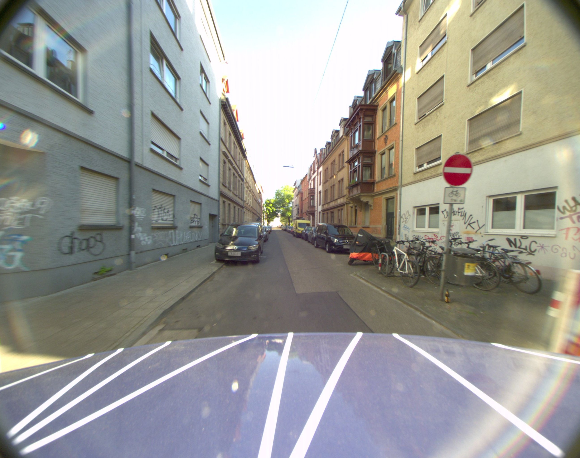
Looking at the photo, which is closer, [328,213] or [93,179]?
[93,179]

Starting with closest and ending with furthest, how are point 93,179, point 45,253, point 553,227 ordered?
point 45,253, point 93,179, point 553,227

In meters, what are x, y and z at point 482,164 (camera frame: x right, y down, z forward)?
(6.98, -2.46, 7.44)

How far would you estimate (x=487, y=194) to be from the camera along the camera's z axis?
23.9 ft

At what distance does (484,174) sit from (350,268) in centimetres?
586

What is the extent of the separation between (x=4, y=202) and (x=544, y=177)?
12.4 meters

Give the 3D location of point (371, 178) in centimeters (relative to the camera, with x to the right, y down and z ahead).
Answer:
(619, -403, 1563)

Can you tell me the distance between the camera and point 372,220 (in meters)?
15.8

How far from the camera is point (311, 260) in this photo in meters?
9.80

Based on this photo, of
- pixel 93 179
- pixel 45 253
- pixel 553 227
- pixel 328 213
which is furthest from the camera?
pixel 328 213

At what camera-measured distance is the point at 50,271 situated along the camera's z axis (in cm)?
406

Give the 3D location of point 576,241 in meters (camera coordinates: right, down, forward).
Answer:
(7.18, 0.26, 5.12)

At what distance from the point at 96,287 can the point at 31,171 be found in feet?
9.21

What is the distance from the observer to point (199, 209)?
12.2 metres

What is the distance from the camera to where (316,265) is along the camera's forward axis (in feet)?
28.2

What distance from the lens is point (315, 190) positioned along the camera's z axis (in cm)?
3739

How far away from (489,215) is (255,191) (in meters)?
42.5

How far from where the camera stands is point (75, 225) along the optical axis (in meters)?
4.59

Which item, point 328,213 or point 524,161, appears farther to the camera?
point 328,213

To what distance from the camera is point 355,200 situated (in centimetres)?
1778

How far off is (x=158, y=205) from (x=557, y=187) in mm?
12610

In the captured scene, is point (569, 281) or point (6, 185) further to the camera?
point (569, 281)

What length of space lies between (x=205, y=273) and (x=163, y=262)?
9.33ft
